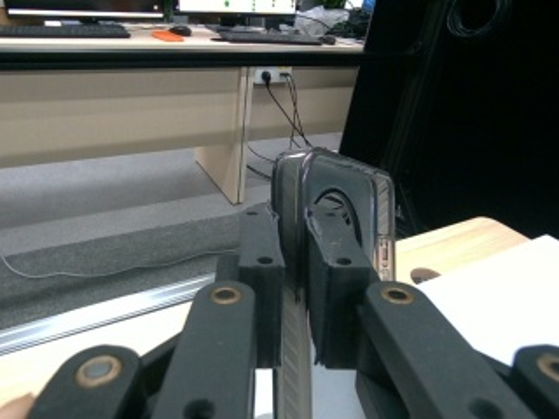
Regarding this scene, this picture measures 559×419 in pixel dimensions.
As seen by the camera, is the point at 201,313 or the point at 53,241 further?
the point at 53,241

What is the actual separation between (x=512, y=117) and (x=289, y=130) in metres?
0.884

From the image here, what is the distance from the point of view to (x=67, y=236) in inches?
59.70

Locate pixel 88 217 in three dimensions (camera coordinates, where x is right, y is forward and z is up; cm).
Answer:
(-85.9, 164.8, -3.6)

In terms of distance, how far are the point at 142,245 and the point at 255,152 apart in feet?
3.292

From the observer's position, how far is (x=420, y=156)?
145.8cm

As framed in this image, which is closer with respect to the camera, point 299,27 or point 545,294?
point 545,294

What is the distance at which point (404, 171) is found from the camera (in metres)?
1.484

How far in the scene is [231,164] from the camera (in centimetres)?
178.4

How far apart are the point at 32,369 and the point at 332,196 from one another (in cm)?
36.8

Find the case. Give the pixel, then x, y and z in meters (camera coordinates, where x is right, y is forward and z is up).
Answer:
(350,187), at (0.025, 0.138, 0.008)

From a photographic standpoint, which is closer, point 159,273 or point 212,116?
point 159,273

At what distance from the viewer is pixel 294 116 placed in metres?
1.694

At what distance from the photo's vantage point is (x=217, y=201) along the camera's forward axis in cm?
188.4

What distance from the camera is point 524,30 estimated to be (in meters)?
1.086

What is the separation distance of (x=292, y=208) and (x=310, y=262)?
0.024 meters

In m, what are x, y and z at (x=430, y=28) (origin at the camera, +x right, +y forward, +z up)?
(0.490, 1.259, 0.589)

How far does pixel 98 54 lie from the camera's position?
87.4 centimetres
